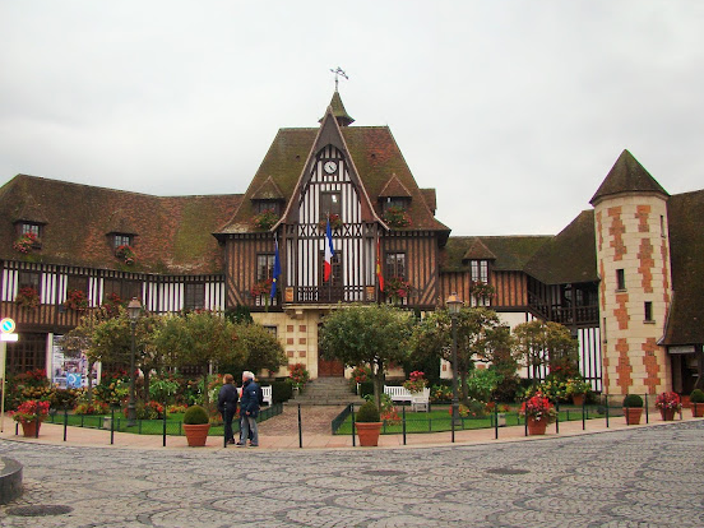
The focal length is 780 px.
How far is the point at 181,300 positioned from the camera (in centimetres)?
3628

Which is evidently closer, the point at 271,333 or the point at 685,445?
the point at 685,445

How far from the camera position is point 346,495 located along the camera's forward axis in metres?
10.7

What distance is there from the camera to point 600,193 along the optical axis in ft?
107

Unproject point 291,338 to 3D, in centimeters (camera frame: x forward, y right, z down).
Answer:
(3429, -267, 329)

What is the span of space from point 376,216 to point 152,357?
12.3 metres

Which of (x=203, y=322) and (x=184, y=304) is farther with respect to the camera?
(x=184, y=304)

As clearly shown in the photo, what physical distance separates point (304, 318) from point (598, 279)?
12.7 metres

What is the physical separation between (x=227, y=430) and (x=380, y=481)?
6.79 metres

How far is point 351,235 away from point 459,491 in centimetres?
2383

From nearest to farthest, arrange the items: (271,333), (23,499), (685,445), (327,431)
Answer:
(23,499) → (685,445) → (327,431) → (271,333)

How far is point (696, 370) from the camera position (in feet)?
103

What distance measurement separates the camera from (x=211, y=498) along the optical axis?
10.5 metres

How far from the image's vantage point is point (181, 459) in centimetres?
1525

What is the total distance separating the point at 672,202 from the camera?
116ft

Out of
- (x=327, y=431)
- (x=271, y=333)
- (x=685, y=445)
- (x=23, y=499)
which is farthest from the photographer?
(x=271, y=333)

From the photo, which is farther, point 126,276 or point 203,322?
point 126,276

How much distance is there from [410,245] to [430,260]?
3.74ft

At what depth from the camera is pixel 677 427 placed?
21950mm

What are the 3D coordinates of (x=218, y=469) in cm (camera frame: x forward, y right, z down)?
(1354, -232, 359)

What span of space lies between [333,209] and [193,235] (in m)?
7.85

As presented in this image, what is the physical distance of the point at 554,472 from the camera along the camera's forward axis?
513 inches

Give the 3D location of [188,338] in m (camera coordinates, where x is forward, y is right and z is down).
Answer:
(23.31, -4.92, 2.24)
